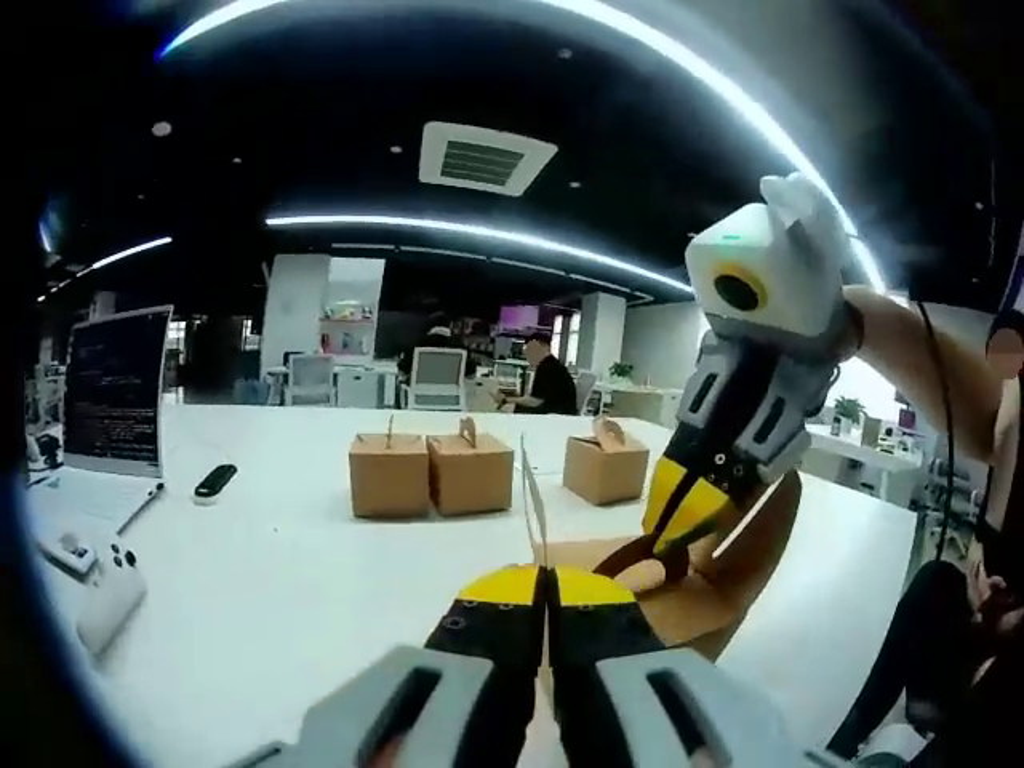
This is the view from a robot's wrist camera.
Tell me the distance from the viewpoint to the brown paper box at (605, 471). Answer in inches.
18.7 inches
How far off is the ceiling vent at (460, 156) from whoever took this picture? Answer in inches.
74.6 inches
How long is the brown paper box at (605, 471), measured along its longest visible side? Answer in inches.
5.3 inches
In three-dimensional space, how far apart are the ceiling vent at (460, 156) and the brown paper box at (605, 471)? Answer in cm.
250.7 centimeters
